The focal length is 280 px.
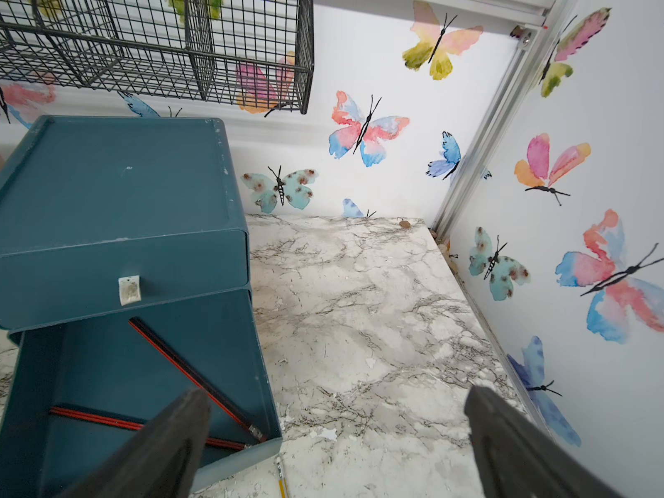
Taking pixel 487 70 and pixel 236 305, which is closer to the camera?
pixel 236 305

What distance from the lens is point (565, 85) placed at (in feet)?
1.35

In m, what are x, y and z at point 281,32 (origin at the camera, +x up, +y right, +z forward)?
(0.292, -0.073, 0.401)

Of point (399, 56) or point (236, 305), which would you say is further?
point (399, 56)

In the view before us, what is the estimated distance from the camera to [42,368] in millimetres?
240

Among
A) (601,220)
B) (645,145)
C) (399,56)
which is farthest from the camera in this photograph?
(399,56)

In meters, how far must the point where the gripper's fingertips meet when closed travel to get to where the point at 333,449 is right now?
0.29

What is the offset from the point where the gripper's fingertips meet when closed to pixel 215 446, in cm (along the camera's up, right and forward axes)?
(-11.3, -10.3, 15.2)

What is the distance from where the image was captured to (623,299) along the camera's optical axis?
344 millimetres

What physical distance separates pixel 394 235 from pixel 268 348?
354 millimetres

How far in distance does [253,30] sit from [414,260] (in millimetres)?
456

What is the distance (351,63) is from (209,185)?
1.060 ft

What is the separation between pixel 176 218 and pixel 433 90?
1.527 feet

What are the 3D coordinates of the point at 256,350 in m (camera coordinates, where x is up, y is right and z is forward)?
(-0.103, -0.082, 0.302)

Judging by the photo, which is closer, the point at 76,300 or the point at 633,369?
the point at 76,300

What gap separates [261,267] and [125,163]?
0.27 metres

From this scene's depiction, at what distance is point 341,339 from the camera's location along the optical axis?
42.7cm

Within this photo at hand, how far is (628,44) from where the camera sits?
1.109 ft

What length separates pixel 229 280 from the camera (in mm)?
262

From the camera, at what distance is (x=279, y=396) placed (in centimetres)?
35.8

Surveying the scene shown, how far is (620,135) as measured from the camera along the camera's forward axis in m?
0.35

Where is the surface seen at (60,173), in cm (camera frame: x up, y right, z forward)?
(6.1, -23.5, 23.8)

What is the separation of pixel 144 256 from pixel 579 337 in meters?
0.53

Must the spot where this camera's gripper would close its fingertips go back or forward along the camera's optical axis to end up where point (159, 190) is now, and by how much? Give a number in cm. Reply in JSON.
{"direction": "forward", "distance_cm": 14.8}

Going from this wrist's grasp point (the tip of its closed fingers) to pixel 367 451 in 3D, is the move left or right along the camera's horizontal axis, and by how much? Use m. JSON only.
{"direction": "right", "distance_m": 0.042}

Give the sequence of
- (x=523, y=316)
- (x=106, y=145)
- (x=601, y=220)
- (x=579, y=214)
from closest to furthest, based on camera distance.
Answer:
(x=106, y=145) < (x=601, y=220) < (x=579, y=214) < (x=523, y=316)

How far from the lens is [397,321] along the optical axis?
18.32 inches
